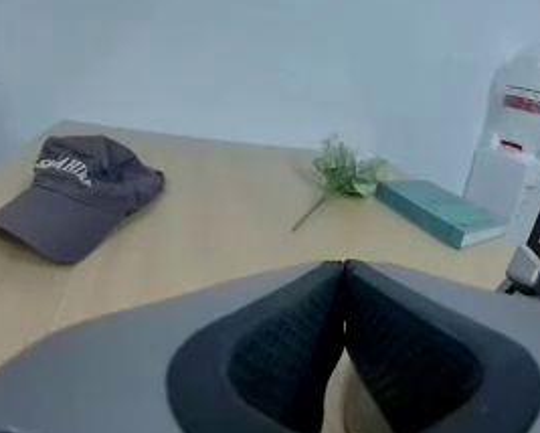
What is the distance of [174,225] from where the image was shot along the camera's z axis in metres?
0.478

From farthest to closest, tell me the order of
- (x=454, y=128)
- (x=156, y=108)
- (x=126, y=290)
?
1. (x=454, y=128)
2. (x=156, y=108)
3. (x=126, y=290)

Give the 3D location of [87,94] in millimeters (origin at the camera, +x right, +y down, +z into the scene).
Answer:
(-564, -325, 846)

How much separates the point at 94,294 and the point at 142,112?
735 mm

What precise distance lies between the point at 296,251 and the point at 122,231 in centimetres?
24.3

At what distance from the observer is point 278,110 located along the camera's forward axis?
1.003m

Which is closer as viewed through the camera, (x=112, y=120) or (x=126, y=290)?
(x=126, y=290)

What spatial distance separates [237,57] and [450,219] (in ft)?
2.535

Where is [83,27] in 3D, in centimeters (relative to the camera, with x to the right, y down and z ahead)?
(-57.6, -49.4, 74.8)

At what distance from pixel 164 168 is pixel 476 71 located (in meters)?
1.422

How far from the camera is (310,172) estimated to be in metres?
0.830

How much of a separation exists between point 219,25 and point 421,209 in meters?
0.785

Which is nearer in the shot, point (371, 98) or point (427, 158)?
point (371, 98)

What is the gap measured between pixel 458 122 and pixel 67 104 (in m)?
1.584

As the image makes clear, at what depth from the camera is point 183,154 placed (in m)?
0.790

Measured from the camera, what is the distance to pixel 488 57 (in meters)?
1.120

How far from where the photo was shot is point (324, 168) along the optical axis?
715 mm

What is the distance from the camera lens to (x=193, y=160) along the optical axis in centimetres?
75.9

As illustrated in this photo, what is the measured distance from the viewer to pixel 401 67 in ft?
3.400

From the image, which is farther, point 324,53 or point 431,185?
point 324,53

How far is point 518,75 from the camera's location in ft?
3.520

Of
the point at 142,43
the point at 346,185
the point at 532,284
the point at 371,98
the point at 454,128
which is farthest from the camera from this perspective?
the point at 454,128

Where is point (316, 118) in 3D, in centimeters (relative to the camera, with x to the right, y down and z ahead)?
(16.0, -34.7, 105.3)
